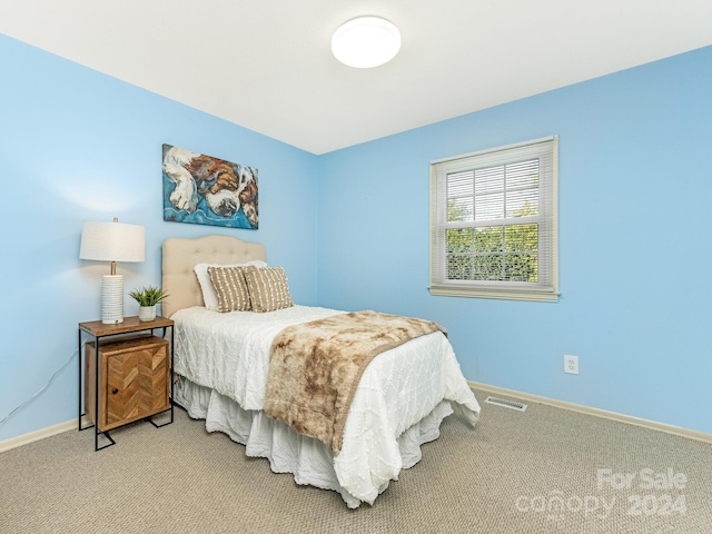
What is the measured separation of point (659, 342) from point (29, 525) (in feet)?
11.3

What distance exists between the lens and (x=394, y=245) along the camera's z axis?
3.39 meters

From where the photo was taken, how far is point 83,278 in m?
2.21

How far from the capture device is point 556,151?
249 centimetres

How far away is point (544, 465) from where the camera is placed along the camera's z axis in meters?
1.75

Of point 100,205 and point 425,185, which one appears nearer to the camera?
point 100,205

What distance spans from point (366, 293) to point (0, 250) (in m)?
2.77

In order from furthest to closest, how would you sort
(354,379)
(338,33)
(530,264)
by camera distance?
(530,264) → (338,33) → (354,379)

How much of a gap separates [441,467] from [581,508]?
24.1 inches

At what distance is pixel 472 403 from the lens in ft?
6.82

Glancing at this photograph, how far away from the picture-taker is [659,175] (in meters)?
2.14

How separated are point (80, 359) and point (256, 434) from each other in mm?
1305

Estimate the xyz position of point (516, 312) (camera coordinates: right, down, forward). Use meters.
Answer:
(1.31, 0.37, 2.69)

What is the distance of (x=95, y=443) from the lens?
1945 millimetres

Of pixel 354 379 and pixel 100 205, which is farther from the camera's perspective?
pixel 100 205

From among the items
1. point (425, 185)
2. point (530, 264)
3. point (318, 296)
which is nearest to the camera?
point (530, 264)

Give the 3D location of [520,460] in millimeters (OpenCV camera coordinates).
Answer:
(898, 1057, 1805)

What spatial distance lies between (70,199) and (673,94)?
394cm

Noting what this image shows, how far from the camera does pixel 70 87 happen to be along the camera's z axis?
2141mm

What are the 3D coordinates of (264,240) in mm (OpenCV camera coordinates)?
(-946, -269, 3396)

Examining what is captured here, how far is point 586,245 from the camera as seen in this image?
2389mm

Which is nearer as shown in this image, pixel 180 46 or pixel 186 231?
pixel 180 46

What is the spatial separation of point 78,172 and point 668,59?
12.8ft
